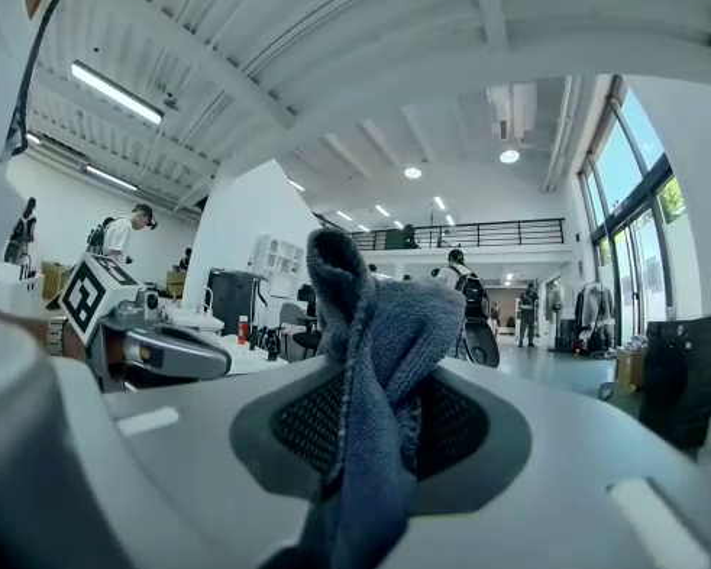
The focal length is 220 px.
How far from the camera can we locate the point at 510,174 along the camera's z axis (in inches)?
209.42

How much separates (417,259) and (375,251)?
5.272 ft

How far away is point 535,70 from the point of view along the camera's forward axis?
2.180 ft

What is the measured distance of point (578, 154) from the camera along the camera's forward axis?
2.89 meters

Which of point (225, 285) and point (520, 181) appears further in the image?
point (520, 181)

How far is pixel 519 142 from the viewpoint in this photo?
3.98m

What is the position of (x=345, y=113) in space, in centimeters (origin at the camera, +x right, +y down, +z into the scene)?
(-12.7, -140.8, 149.6)

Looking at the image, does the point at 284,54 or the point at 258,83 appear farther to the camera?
the point at 258,83

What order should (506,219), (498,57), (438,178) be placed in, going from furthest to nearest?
(438,178)
(506,219)
(498,57)

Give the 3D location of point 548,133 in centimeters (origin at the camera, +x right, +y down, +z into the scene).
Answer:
(472.7, -360.9, 333.4)

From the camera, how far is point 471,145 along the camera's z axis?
5127 mm

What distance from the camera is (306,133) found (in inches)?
71.40

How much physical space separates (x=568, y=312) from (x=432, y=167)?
636.2cm

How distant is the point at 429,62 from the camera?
98.8cm

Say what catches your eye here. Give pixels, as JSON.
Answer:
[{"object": "cloth", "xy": [365, 377]}]

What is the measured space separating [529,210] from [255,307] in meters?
7.40

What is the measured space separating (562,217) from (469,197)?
3.01 m

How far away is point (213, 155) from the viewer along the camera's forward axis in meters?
2.71
